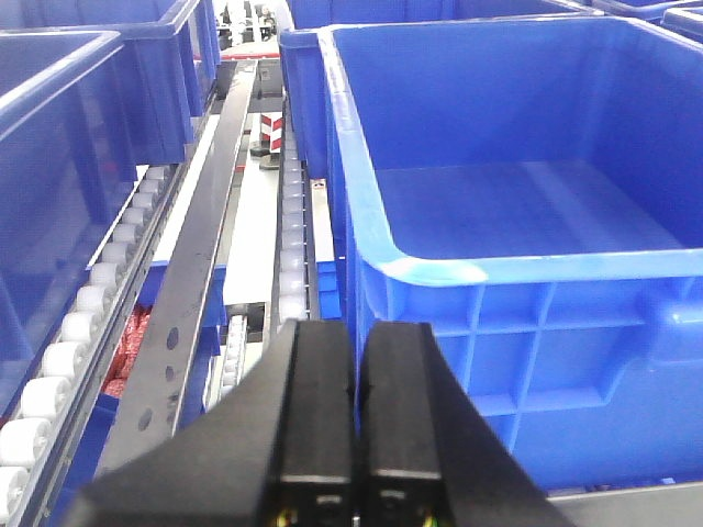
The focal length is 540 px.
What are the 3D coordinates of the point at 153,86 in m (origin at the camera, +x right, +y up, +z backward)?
(-0.212, 0.176, -0.625)

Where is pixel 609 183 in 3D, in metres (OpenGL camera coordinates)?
(0.291, 0.060, -0.588)

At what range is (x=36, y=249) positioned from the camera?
406 millimetres

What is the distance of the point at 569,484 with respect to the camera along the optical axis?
0.288 metres

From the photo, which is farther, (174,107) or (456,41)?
(174,107)

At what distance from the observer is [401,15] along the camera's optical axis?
978mm

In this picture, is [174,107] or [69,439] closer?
[69,439]

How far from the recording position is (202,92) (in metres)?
0.863

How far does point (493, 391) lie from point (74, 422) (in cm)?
30.2

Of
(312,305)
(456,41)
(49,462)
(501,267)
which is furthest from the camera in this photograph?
(456,41)

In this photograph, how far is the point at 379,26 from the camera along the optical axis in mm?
541

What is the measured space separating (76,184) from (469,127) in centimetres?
40.7

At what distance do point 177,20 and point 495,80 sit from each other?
0.364 m

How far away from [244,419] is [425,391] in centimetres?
3.2

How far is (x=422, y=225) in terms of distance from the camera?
1.743ft

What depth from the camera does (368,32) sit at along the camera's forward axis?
0.541 metres

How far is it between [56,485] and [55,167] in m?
0.234

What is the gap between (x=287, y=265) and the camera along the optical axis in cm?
50.6

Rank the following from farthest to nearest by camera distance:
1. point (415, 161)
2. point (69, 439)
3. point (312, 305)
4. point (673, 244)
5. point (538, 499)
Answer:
point (415, 161) > point (673, 244) > point (312, 305) > point (69, 439) > point (538, 499)

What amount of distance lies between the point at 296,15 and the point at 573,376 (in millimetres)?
881

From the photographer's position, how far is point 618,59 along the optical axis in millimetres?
554

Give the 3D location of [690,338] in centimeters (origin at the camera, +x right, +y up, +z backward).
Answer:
(13.6, -3.8, -21.1)

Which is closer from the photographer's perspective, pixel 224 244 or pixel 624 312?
pixel 624 312
